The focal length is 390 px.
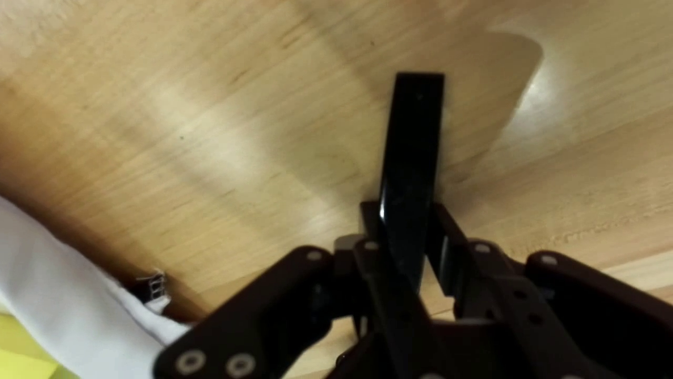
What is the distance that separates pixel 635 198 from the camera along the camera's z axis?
0.16 m

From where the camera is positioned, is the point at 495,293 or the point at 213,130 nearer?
the point at 495,293

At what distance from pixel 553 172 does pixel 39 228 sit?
8.87 inches

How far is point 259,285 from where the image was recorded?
0.341 feet

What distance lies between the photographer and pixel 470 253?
0.12m

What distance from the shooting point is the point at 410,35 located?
0.408ft

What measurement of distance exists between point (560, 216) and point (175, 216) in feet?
0.57

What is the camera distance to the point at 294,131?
0.15m

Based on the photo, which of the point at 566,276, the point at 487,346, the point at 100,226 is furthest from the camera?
the point at 100,226

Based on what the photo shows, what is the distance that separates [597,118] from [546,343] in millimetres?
96

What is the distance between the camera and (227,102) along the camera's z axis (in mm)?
144

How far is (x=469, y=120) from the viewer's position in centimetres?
14.1

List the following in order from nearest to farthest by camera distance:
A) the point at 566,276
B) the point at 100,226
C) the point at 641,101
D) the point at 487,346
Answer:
the point at 487,346
the point at 566,276
the point at 641,101
the point at 100,226

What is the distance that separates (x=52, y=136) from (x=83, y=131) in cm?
1.5

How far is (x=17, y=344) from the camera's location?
0.19 metres

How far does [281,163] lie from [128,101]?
6.2 cm

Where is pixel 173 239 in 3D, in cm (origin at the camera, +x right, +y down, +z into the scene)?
(-8.2, 2.5, 19.4)

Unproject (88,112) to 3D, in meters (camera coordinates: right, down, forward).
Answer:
(-0.097, -0.030, 0.151)

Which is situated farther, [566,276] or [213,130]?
[213,130]

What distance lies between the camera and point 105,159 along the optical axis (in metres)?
0.17

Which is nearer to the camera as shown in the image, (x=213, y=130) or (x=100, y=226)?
(x=213, y=130)

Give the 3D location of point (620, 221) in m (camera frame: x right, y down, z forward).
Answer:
(0.121, 0.014, 0.165)
